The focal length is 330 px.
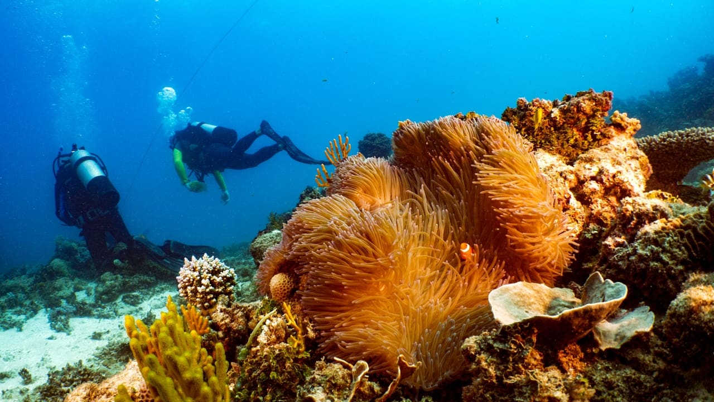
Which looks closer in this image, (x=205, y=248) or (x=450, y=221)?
(x=450, y=221)

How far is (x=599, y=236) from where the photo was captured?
9.17 ft

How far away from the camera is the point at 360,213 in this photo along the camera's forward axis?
283 centimetres

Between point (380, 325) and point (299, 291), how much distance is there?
2.73 feet

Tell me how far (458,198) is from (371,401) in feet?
5.80

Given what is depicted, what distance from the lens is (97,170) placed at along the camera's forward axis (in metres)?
11.5

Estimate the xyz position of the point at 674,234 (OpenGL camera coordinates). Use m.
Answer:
(1.83, -0.19, -1.91)

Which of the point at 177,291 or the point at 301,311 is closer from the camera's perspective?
the point at 301,311

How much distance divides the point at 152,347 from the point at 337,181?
2.21 meters

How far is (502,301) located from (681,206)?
1541 millimetres

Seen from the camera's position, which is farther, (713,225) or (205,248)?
(205,248)

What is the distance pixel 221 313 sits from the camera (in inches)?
128

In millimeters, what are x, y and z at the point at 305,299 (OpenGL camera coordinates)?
(-414, -790, -2654)

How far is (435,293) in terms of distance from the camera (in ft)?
7.98

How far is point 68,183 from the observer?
11.9 m

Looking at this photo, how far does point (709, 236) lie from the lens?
180cm

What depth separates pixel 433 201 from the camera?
3.08 metres

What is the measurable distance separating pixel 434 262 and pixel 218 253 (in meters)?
13.8

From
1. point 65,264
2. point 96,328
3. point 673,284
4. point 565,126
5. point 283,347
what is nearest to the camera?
point 673,284

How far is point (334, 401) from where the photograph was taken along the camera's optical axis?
208 centimetres

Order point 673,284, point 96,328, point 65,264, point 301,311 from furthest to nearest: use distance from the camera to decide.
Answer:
1. point 65,264
2. point 96,328
3. point 301,311
4. point 673,284

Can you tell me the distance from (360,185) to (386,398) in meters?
1.87

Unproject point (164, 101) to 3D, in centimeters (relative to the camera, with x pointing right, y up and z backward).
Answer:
(-2237, 1159, -3850)
